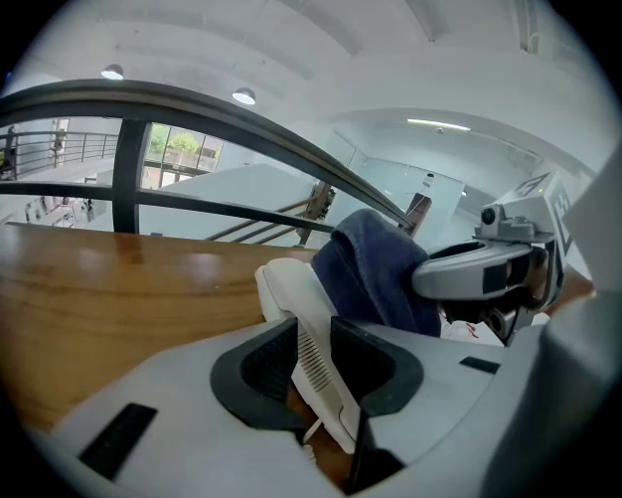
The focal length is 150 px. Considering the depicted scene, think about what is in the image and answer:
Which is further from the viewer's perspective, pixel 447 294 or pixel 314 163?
pixel 314 163

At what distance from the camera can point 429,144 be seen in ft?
9.35

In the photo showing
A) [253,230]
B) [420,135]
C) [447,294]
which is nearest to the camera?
[447,294]

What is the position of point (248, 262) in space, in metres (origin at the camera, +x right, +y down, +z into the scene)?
(-0.129, 0.029, 0.298)

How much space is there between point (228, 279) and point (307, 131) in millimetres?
4335

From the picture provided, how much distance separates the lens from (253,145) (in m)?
0.30

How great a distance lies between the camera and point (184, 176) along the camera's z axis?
346.9 cm

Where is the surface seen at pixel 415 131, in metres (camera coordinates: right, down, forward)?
(2.912, -3.304, 3.006)

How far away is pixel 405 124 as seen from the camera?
313.7cm

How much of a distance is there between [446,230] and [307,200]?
3456 mm

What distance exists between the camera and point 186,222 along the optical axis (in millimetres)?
1697

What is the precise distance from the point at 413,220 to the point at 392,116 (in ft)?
5.74

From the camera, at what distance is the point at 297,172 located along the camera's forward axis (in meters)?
3.71

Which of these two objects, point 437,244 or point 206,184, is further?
point 437,244

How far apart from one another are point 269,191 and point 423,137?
4337 mm

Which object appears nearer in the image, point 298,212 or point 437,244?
point 298,212

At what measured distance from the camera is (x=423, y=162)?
3.10 meters

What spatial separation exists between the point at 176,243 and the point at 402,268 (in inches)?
14.79

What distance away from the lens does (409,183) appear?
11.501 feet

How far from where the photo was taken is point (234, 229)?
2.08 meters

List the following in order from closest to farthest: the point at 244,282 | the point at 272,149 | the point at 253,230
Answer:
the point at 244,282, the point at 272,149, the point at 253,230

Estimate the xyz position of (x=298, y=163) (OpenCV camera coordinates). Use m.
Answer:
(-0.036, -0.239, 0.385)

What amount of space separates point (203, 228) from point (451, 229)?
16.627 feet
